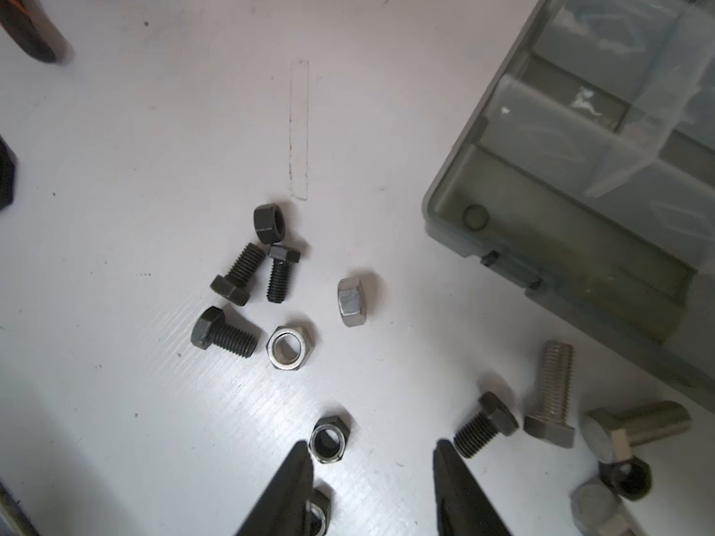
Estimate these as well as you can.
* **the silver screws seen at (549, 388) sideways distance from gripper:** 4.0in right
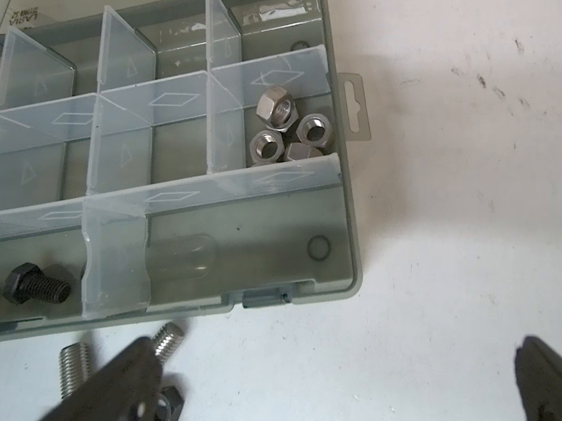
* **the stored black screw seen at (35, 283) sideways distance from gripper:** 8.0in left
